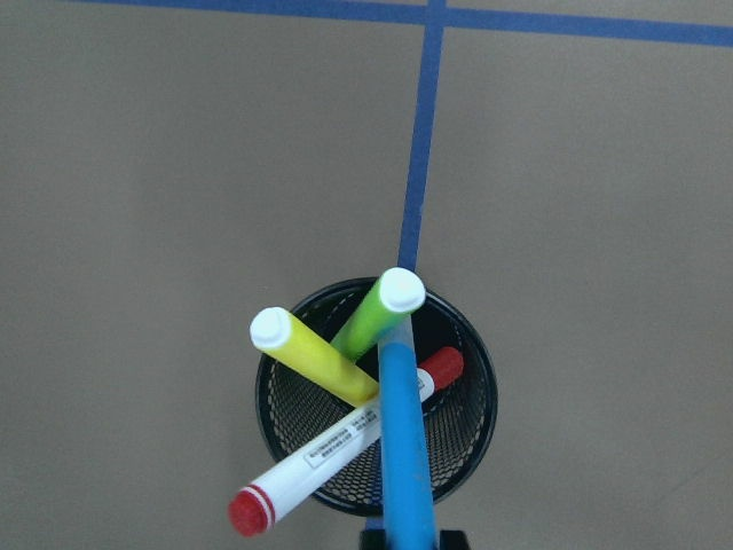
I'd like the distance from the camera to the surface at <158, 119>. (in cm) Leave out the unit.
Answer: 30.1
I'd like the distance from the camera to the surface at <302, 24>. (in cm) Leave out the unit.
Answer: 29.1
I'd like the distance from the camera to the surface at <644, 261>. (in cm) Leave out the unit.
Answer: 27.9
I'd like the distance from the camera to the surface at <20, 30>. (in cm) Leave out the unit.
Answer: 30.7
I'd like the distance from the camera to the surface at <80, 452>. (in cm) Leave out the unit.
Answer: 31.2
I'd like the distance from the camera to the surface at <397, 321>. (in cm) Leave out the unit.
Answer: 19.3
